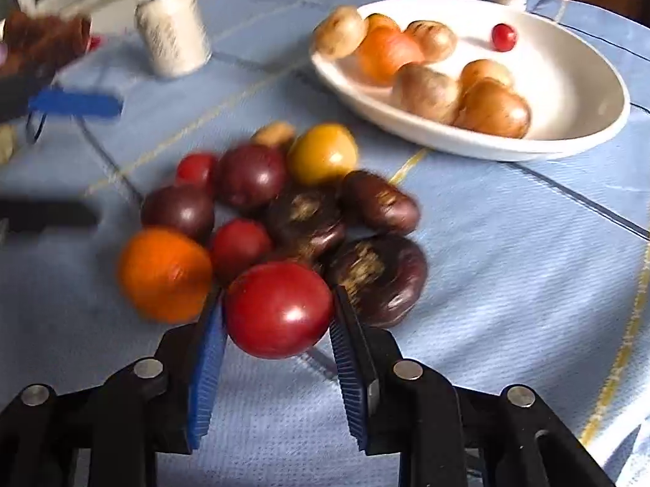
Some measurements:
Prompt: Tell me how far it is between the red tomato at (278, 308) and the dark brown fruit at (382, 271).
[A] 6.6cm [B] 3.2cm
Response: A

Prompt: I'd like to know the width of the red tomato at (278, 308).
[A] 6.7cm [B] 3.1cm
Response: B

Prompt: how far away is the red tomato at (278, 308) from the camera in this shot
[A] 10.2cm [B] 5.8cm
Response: A

